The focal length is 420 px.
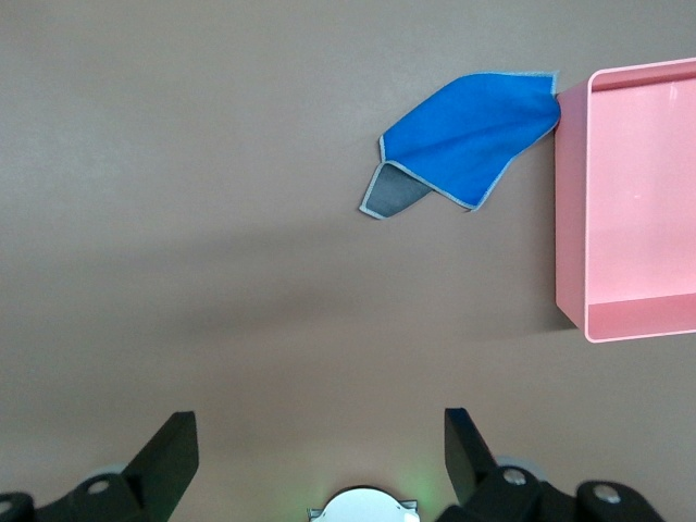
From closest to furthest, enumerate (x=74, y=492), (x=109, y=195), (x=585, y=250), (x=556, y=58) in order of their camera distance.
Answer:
(x=74, y=492) < (x=585, y=250) < (x=556, y=58) < (x=109, y=195)

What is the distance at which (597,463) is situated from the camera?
68.2 cm

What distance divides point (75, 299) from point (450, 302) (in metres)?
0.562

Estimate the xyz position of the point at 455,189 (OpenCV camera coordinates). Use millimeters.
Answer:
(143, -100, 577)

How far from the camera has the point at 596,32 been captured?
52.7 cm

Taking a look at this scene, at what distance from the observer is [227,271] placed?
61.3 centimetres

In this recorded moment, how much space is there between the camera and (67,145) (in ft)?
1.876

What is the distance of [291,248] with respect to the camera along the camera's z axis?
1.978 feet

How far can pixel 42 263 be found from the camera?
2.017 feet

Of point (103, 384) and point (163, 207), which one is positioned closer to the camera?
point (163, 207)

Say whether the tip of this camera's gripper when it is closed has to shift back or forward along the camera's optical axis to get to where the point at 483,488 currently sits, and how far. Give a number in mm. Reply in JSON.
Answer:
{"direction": "back", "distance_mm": 62}

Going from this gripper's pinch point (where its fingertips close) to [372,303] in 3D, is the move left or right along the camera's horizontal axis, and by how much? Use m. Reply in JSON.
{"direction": "right", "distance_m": 0.043}

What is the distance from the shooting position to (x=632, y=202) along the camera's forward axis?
0.578m

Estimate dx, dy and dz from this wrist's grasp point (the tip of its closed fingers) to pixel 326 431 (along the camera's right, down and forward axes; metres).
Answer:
(-0.028, 0.212, 0.513)

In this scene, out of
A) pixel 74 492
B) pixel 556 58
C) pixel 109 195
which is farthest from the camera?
pixel 109 195

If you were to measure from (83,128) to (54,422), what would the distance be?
1.556ft

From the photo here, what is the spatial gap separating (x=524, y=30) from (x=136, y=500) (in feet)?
2.022

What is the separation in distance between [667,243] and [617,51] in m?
0.272

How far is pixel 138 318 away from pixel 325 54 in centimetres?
46.5

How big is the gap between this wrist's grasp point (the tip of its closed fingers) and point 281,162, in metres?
0.462

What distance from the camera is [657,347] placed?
0.630 metres

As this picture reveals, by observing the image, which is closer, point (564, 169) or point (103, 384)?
point (564, 169)

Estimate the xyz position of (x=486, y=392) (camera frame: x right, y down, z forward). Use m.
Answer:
(0.212, 0.202, 0.654)

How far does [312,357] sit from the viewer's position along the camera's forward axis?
25.37 inches

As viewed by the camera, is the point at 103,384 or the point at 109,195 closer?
the point at 109,195

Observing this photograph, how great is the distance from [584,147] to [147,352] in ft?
2.181

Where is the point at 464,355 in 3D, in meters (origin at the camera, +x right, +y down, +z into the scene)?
(0.174, 0.141, 0.640)
